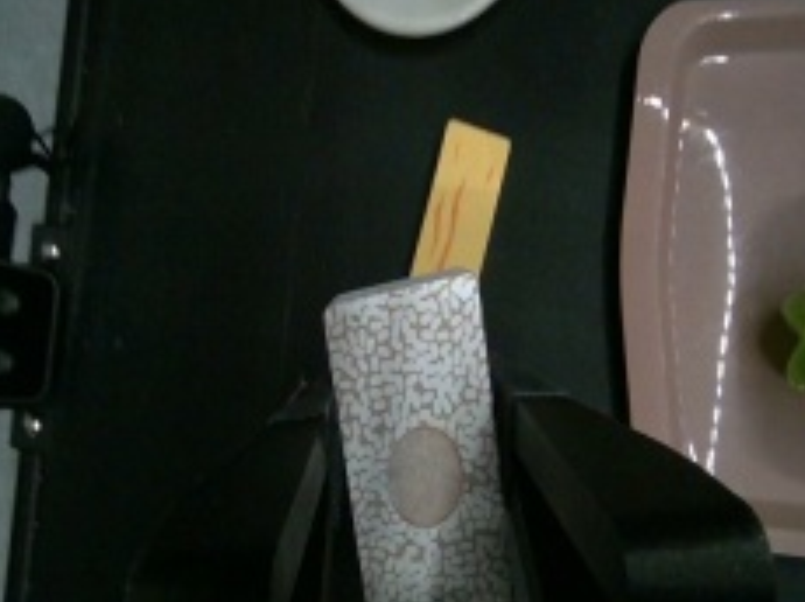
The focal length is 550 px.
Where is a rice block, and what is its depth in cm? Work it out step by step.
Position in the image: (421, 509)
Opposite edges: (349, 481), (495, 460)
Apparent span = sqrt((495 - 349)^2 + (481 - 460)^2) = 148 px
Real span: about 3.2 cm
Distance = focal length * real span / apparent span = 550 * 3.2 / 148 = 11.9 cm
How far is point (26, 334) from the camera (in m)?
0.28
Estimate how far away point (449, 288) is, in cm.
11.9
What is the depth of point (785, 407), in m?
0.20
